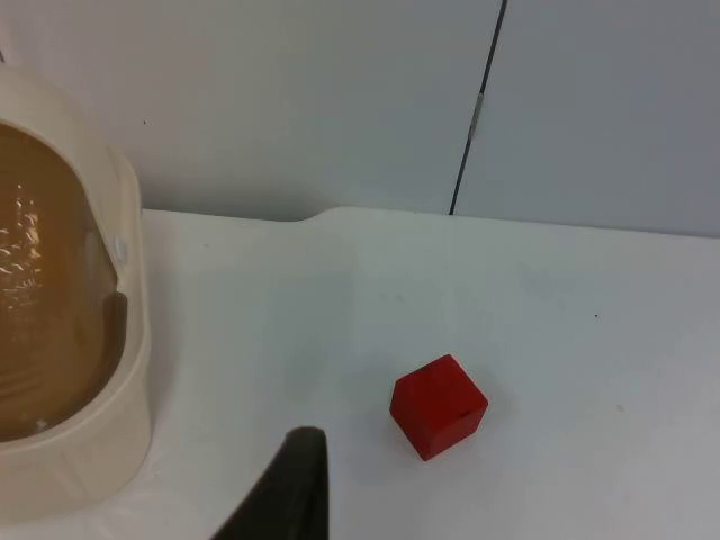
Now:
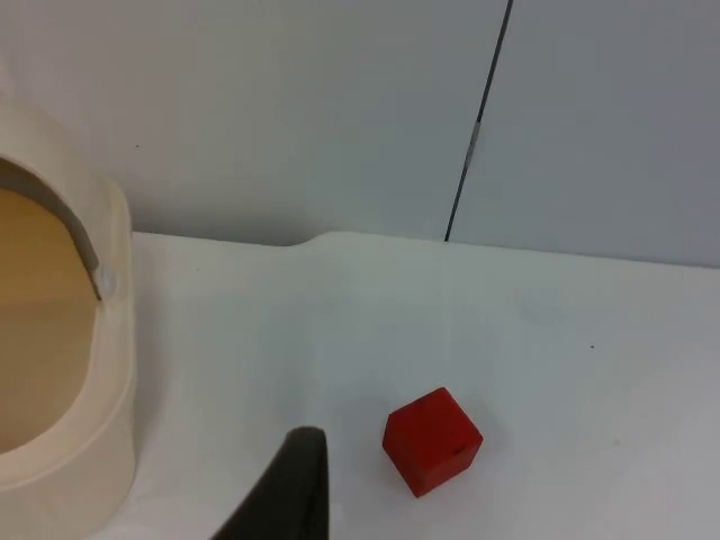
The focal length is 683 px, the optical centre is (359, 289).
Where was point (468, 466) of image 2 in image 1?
[474, 430]
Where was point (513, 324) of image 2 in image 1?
[517, 294]
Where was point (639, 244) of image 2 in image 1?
[642, 214]
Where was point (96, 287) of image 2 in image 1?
[109, 258]
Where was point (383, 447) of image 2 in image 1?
[390, 412]
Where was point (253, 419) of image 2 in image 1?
[263, 388]
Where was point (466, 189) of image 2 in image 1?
[469, 161]
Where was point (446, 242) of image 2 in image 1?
[451, 215]
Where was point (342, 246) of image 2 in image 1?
[347, 221]
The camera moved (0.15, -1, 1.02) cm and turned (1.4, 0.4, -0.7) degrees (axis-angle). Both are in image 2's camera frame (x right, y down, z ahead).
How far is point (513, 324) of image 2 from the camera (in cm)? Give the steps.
Same point in image 1: (517, 294)
Lens distortion: small
With the camera's turn undone = (517, 294) rotated by (-1.4, -0.4, 0.7) degrees = (512, 313)
Parallax in y = 313 − 324 = -11 px
Pixels from centre = 313 − 289 = 24 px
Depth = (focal length × move down − pixels from centre × move ahead) / parallax = (683 × (-1) − 24 × 1.02) / (-11) = (-683 − 24.48) / (-11) = -707.48 / (-11) = 64.3 cm
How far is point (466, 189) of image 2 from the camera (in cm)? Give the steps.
Same point in image 1: (469, 161)
Lens distortion: small
With the camera's turn undone = (469, 161) rotated by (-1.4, -0.4, 0.7) degrees = (465, 180)
Parallax in y = 180 − 189 = -9 px, too small to triangulate
Estimated depth ≈ 63.7 cm
